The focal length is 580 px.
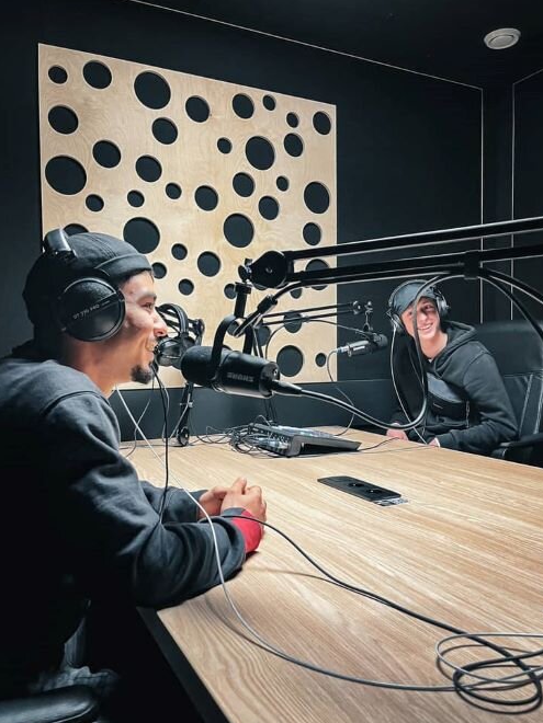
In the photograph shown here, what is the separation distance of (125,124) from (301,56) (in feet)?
3.29

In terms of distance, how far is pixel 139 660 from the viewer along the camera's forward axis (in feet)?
4.81

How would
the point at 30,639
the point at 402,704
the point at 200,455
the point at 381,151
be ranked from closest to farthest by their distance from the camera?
the point at 402,704, the point at 30,639, the point at 200,455, the point at 381,151

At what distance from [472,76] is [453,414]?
6.31ft

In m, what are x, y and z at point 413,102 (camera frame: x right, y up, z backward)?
(0.77, 1.41, -3.15)

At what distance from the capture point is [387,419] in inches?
117

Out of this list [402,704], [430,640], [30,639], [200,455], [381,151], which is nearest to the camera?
[402,704]

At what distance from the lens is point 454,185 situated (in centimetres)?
327

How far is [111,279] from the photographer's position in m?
1.09

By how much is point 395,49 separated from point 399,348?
150cm

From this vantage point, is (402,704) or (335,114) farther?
(335,114)

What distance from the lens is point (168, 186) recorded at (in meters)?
2.46

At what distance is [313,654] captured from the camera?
665 millimetres

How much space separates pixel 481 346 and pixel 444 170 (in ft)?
3.89

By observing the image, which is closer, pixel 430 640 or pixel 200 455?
pixel 430 640

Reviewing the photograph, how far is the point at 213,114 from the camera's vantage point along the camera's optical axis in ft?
8.37

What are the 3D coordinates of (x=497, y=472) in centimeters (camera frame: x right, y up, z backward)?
(63, -31, -162)

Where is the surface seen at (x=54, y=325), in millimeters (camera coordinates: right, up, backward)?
(-390, 64, -1032)

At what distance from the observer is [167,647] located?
75cm

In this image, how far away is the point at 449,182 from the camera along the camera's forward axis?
325 centimetres

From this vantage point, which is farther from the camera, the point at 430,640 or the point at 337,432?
the point at 337,432

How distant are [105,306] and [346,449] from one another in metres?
1.14

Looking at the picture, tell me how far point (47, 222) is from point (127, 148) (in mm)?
464
